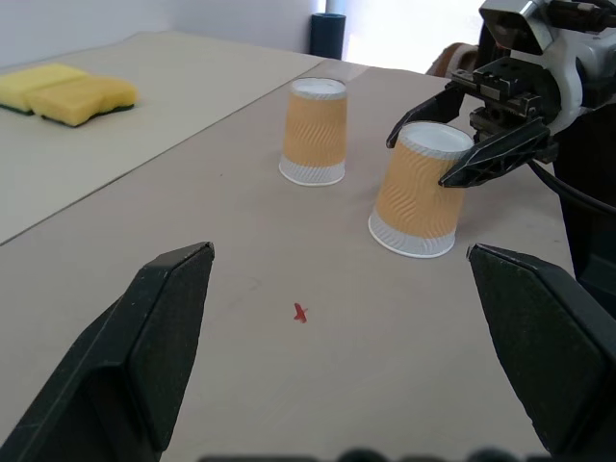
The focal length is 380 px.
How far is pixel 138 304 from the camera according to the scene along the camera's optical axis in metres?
0.068

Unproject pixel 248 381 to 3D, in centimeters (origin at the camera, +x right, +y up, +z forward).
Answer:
(-3.0, -7.8, 19.9)

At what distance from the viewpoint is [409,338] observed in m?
0.227

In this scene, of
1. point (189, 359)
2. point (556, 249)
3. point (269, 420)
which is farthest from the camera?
point (556, 249)

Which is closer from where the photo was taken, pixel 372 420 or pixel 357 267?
pixel 372 420

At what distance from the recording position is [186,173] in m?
0.367

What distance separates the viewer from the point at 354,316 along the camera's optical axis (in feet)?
0.784

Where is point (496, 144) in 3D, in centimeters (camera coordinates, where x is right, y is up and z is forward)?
(12.3, 5.7, 24.6)

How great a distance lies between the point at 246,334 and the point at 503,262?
167 millimetres

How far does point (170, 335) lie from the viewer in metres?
0.074

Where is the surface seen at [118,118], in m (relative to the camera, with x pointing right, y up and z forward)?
(-0.229, 0.138, 0.462)

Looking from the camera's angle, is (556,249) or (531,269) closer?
(531,269)

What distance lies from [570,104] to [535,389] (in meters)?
0.254

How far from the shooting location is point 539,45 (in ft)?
0.801

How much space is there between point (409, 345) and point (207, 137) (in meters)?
0.325

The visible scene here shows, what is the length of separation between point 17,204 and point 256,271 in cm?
21.3

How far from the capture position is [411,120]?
0.310 m

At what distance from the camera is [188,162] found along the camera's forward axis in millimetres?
385

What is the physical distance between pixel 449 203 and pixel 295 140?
0.490ft

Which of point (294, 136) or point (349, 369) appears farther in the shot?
point (294, 136)

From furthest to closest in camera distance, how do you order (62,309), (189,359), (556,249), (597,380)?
1. (556,249)
2. (62,309)
3. (189,359)
4. (597,380)

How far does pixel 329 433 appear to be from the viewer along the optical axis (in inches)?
7.06

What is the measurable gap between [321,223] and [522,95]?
170mm
